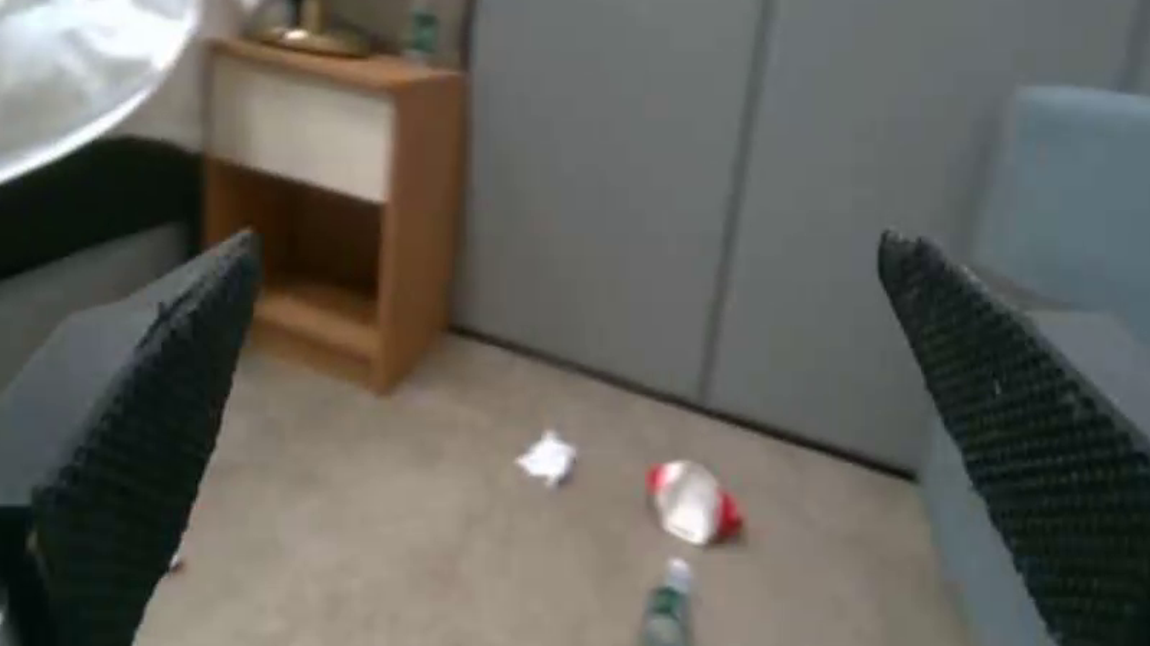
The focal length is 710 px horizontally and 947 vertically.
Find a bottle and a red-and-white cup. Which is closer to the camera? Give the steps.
Bottle: at (667, 626), depth ≈ 81.1 cm
Red-and-white cup: at (693, 499), depth ≈ 104.4 cm
Comparison: 81.1 < 104.4
Closer: bottle
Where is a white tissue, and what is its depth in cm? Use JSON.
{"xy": [547, 458], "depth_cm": 115.3}
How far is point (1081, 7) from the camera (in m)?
1.040
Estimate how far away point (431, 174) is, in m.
1.315
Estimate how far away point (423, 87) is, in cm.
122.4
